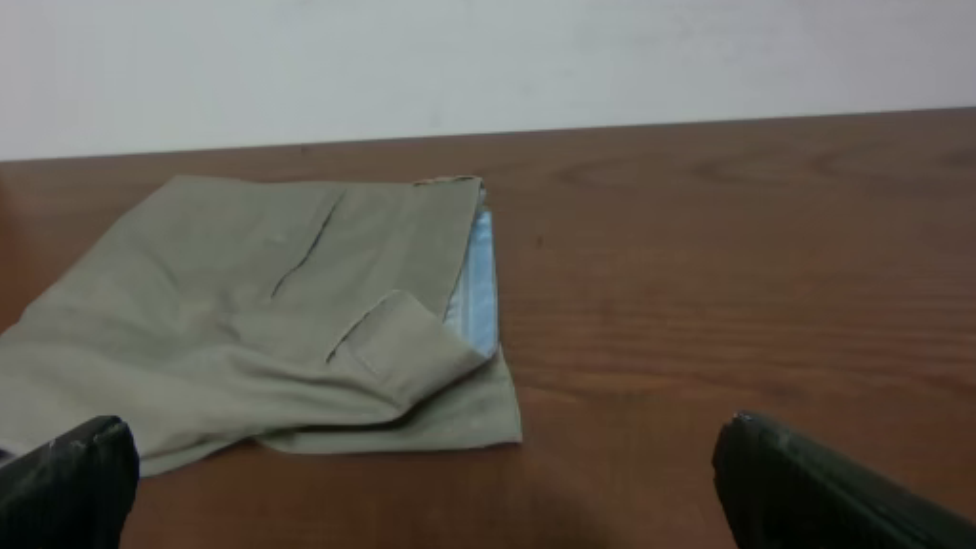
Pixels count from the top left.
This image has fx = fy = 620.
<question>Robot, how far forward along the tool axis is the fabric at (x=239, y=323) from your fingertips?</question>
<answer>about 0.220 metres</answer>
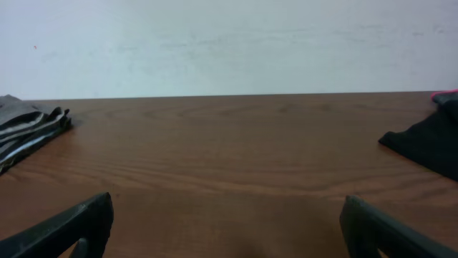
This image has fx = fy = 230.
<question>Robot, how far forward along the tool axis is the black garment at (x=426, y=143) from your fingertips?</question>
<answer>about 0.249 metres</answer>
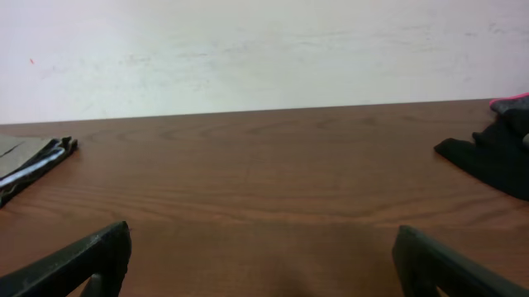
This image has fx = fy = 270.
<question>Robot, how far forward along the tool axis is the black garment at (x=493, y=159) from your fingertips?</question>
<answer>about 0.249 metres</answer>
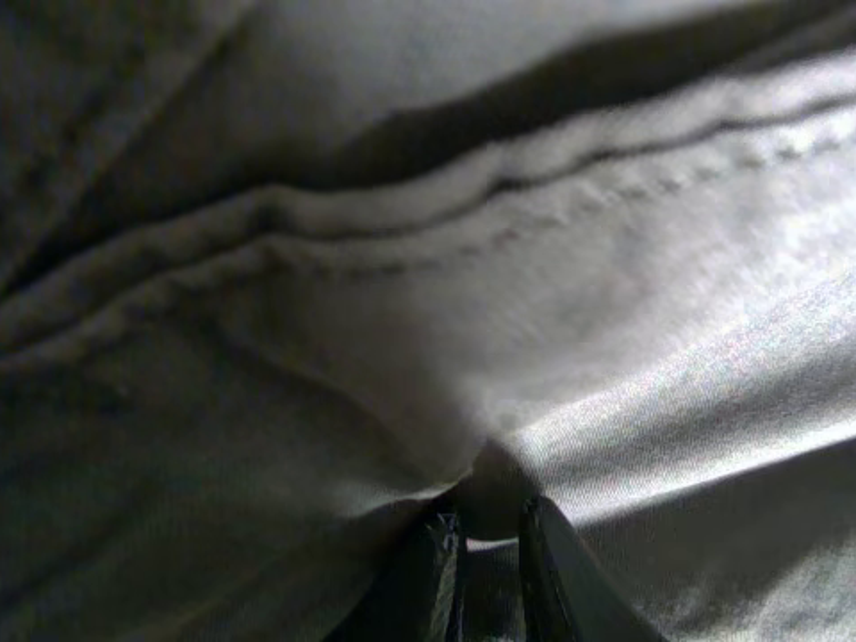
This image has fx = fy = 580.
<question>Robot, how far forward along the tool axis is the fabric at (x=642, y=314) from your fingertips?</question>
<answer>about 0.020 metres</answer>
